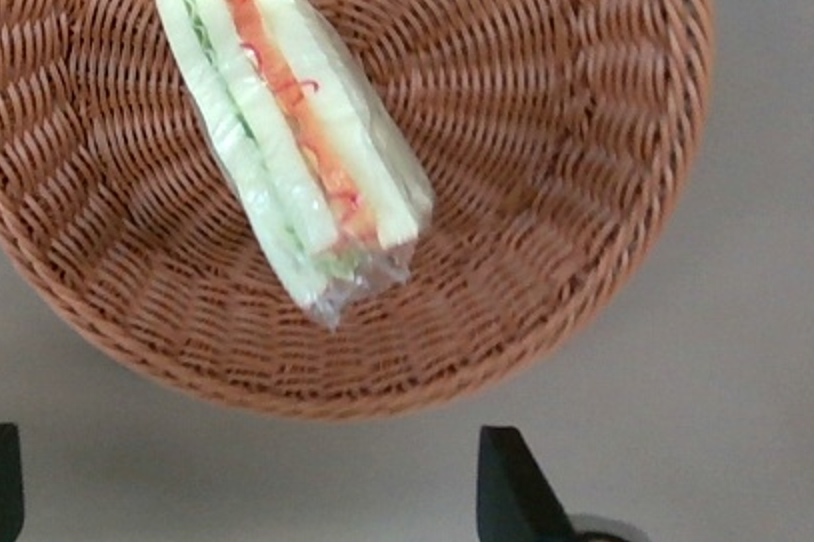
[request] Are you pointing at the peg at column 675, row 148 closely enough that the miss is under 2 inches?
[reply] not in frame
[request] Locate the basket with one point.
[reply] column 47, row 277
